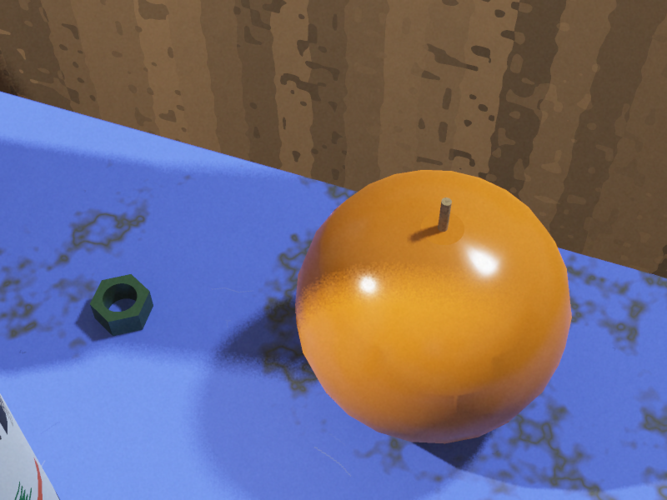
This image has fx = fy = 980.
> what is distance of the nut near 115,293 to the camera
(Unit: inches) A rough figure will do.
Roughly 12 inches from the viewpoint.
